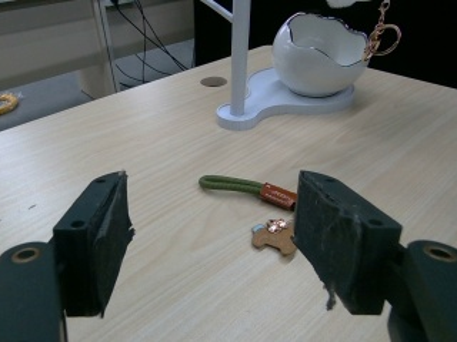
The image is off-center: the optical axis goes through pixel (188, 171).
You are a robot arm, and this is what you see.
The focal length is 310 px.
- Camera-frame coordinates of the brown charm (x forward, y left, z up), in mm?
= 267, -74, -58
